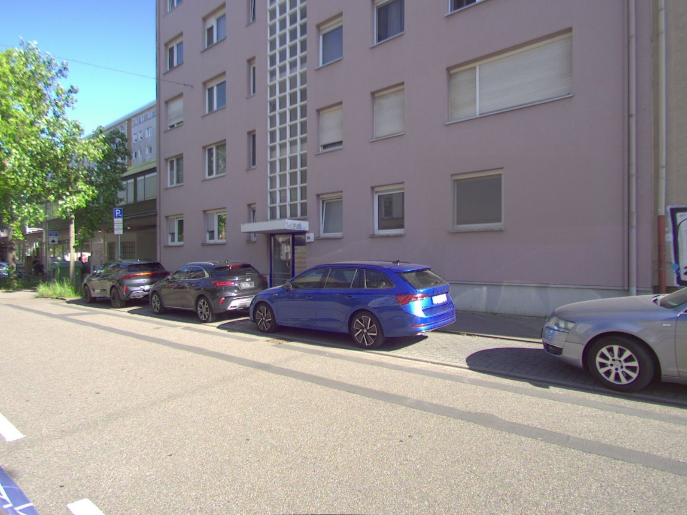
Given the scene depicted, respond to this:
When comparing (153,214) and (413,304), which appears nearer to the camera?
(413,304)

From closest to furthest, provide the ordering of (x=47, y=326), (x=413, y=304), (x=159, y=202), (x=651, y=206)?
(x=413, y=304) → (x=651, y=206) → (x=47, y=326) → (x=159, y=202)

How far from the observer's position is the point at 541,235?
31.8 feet

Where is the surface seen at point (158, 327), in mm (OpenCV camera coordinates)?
(-4409, 1621, 10055)

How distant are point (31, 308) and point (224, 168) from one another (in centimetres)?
861

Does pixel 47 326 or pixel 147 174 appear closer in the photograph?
pixel 47 326

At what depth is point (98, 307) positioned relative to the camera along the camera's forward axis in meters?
14.9

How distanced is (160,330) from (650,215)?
10.4 meters

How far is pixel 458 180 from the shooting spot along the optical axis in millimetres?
11179

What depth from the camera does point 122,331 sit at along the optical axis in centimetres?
937

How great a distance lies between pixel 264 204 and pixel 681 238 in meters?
12.1

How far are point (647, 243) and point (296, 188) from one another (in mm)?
10090

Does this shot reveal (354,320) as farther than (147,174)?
No

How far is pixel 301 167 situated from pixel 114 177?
1189 centimetres

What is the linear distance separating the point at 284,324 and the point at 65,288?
14909mm

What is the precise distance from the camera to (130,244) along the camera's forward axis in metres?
29.1

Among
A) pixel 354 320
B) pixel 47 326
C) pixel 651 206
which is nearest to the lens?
pixel 354 320

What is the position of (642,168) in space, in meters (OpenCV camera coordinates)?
(5.81, -1.69, 8.56)

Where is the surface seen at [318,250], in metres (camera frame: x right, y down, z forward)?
(-0.82, -0.22, 14.06)

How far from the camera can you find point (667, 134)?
826 cm

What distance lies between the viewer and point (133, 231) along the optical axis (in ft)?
89.5

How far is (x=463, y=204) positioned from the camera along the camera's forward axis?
13078 mm

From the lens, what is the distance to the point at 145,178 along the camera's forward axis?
86.7 feet
